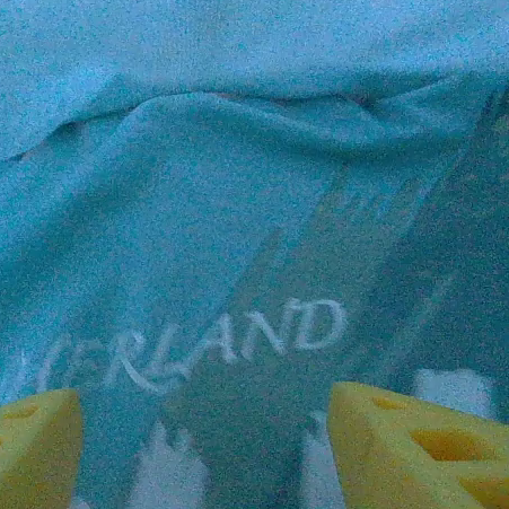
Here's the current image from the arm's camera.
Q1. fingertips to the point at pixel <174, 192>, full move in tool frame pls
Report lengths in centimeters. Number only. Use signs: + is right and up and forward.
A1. -0.9, +2.0, +8.0

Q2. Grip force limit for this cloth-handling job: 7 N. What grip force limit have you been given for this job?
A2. 7 N

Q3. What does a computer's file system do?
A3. It organizes how files are stored, named and found on a storage device.

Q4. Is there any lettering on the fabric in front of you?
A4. Yes, there is.

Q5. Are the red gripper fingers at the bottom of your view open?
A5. The gripper fingers are yellow, not red, and they are apart.

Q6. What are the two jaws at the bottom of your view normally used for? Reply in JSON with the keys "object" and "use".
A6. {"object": "gripper jaws", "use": "grasping and holding things"}

